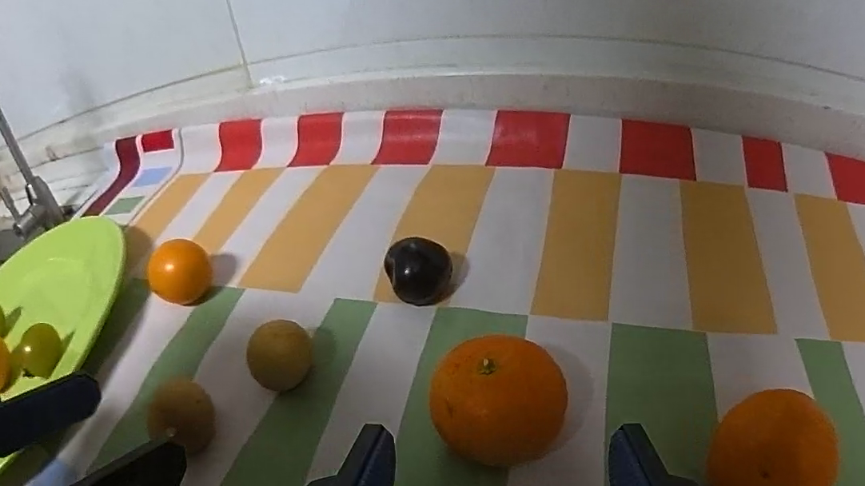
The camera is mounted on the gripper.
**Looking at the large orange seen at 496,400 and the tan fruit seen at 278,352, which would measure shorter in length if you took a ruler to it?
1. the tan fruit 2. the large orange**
1

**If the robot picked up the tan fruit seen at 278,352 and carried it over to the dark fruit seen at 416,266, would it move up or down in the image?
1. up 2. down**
1

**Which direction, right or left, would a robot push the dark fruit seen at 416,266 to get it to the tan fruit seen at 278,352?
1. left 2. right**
1

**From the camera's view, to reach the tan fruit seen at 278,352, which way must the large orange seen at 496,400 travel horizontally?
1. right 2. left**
2

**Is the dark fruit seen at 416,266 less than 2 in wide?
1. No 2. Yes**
2

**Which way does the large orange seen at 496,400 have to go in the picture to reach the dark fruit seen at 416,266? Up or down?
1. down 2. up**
2

